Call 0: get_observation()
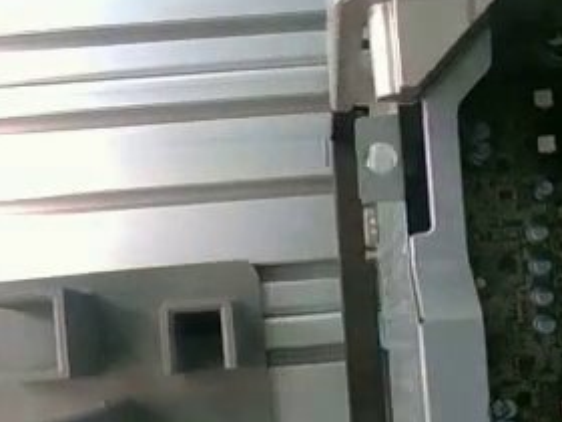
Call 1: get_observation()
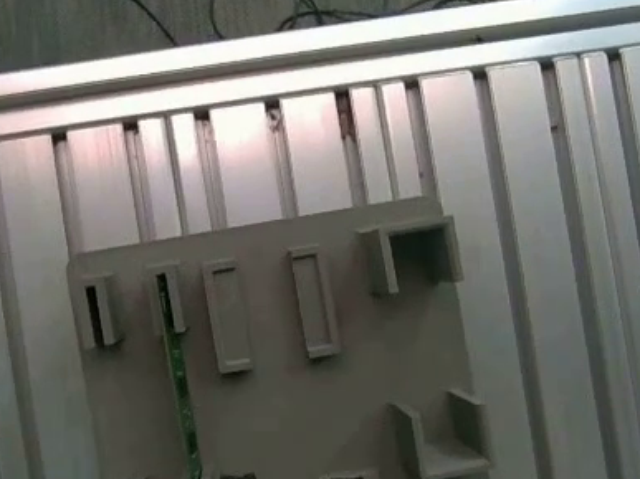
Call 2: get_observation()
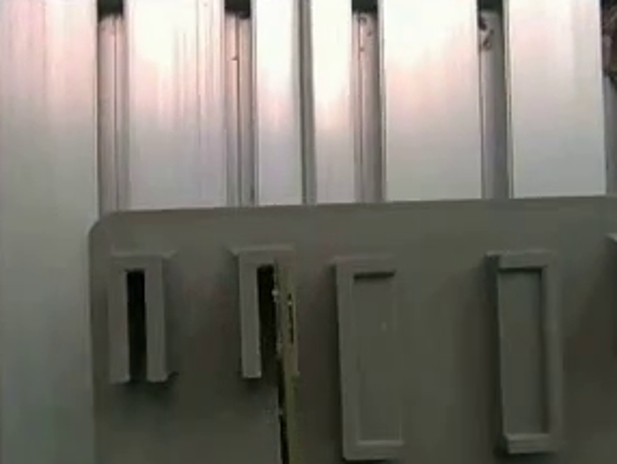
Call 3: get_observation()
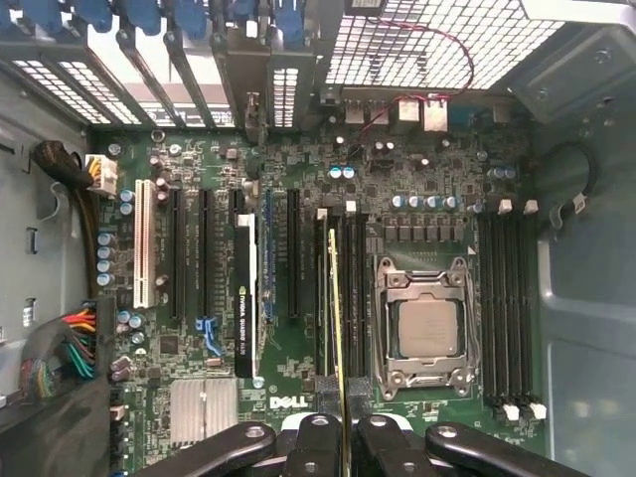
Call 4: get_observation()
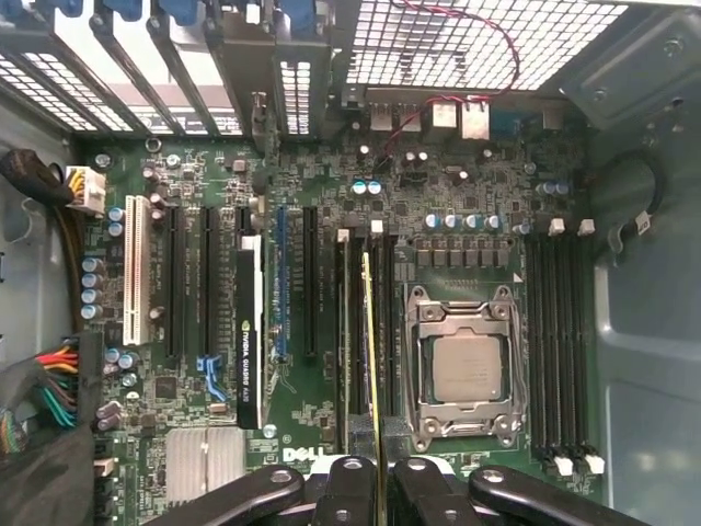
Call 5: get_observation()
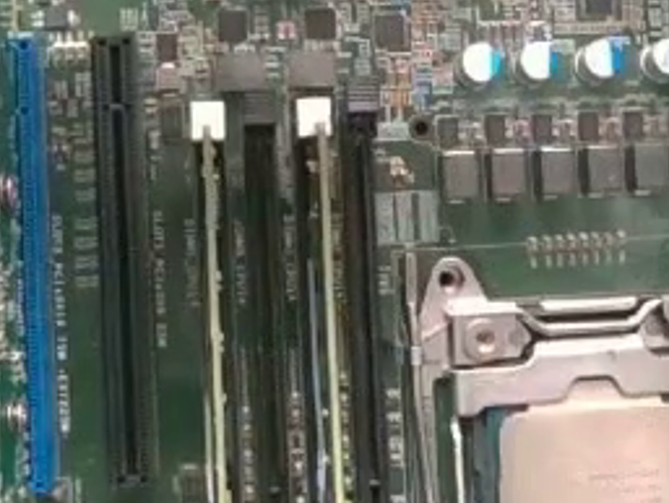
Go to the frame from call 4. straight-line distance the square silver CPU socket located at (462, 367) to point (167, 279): 18.6 centimetres.
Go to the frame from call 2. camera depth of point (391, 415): 24.9 centimetres.
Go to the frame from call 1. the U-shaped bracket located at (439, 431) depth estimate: 36.1 centimetres.
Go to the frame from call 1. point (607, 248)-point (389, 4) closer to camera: Point (607, 248).
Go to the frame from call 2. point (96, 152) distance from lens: 26.3 centimetres.
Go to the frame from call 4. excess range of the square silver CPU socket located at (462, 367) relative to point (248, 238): 6.1 centimetres.
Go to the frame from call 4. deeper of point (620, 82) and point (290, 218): Point (290, 218).
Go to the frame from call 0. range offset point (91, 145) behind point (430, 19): 17.3 centimetres.
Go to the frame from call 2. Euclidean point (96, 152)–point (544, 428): 15.8 centimetres.
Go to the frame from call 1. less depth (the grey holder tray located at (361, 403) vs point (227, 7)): The grey holder tray located at (361, 403).
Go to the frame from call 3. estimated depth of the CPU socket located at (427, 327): 28.2 centimetres.
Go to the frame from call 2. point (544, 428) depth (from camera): 25.2 centimetres.
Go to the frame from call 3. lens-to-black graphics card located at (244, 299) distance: 21.0 centimetres.
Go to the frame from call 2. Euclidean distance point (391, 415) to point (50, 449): 10.3 centimetres.
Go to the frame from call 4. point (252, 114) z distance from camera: 20.6 centimetres.
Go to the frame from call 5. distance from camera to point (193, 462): 21.7 centimetres.
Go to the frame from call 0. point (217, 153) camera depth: 38.6 centimetres.
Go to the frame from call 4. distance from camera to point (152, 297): 25.8 centimetres.
